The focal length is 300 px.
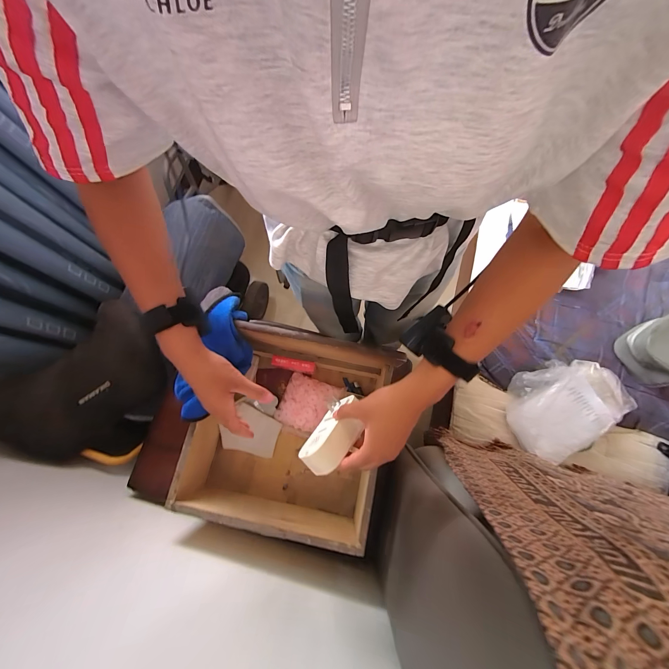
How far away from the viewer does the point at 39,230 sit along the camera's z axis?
2.535ft

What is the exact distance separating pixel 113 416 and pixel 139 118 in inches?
29.72

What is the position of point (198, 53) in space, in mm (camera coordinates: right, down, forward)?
(-67, -139, 149)

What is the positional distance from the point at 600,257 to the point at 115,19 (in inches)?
13.15

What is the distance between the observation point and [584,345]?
30.37 inches

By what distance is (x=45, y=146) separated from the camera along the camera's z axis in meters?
0.229

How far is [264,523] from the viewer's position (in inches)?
19.70

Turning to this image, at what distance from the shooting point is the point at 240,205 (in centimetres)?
139.8

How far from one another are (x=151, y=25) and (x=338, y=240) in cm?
23.4

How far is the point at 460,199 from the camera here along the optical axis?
0.224 meters

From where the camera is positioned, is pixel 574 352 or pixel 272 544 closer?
pixel 272 544

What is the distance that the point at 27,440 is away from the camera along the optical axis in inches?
25.60

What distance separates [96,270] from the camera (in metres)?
0.936

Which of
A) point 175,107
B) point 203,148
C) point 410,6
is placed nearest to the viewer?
point 410,6

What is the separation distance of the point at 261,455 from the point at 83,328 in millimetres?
773

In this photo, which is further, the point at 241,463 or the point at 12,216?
the point at 12,216

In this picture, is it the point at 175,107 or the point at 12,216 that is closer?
the point at 175,107

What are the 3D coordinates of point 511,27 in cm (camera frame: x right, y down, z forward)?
(7.5, -13.0, 12.8)

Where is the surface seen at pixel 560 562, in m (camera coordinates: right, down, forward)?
(0.197, 0.199, 0.262)

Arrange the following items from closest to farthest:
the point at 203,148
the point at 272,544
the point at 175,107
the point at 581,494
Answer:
1. the point at 175,107
2. the point at 203,148
3. the point at 581,494
4. the point at 272,544

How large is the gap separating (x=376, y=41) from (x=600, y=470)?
94.2cm

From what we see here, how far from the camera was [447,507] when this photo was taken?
38.8cm

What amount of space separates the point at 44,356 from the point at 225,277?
21.25 inches
